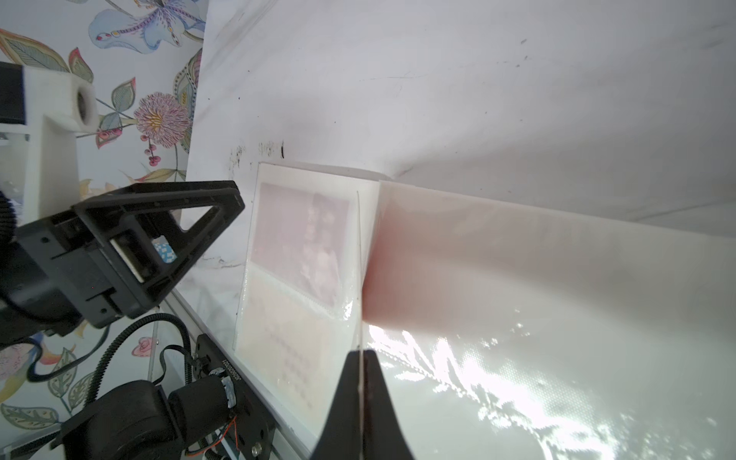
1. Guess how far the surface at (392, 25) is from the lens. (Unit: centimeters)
22.0 centimeters or so.
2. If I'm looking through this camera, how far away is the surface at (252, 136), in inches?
13.7 inches.
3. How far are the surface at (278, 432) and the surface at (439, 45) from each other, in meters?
About 0.401 meters apart.
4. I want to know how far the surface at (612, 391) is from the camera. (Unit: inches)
I'd estimate 5.2 inches.
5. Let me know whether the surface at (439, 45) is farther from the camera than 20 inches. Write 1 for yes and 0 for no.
0
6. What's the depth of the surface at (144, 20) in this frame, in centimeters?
I'd estimate 43.0 centimeters.
